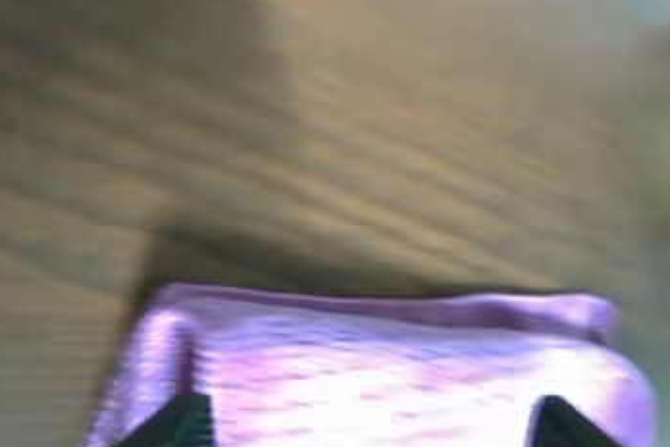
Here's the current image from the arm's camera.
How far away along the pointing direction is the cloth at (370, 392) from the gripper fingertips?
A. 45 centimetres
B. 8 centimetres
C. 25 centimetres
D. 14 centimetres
B.
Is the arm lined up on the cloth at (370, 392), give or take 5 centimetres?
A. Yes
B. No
B.
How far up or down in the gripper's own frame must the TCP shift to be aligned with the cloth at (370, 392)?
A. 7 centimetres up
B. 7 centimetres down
B.
